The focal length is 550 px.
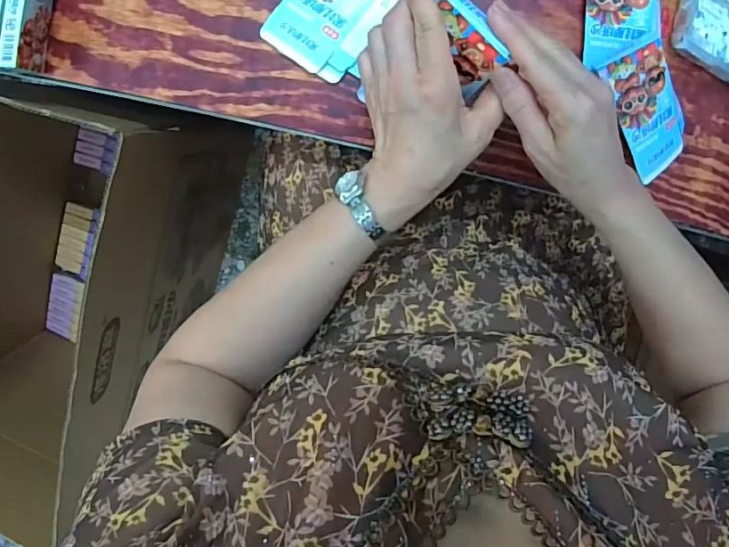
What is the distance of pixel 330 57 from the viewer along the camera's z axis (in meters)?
0.436

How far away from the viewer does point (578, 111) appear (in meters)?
0.303

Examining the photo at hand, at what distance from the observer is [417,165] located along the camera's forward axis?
1.129 ft

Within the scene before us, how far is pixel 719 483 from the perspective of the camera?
20.8 cm

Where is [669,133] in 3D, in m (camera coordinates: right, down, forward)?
(0.287, -0.117, 0.443)

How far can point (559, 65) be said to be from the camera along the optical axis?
0.304 metres

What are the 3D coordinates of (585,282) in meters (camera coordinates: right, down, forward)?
(0.214, 0.015, 0.503)

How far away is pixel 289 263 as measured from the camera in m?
0.356

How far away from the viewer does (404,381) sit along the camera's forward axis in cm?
26.6

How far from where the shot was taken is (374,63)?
35.2 centimetres

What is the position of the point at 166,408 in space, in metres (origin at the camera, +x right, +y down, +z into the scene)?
(-0.128, 0.093, 0.341)

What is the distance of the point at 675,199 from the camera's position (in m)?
0.477
